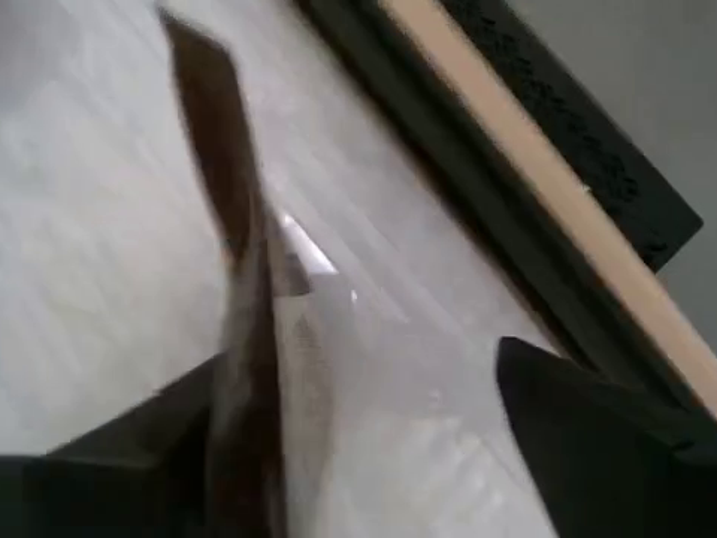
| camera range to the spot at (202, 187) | 6.7 in |
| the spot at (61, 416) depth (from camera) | 6.3 in |
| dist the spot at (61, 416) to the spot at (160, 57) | 5.2 in |
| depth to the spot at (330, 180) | 6.9 in |
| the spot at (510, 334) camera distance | 7.0 in |
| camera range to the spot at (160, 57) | 6.9 in |
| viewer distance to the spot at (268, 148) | 6.9 in |
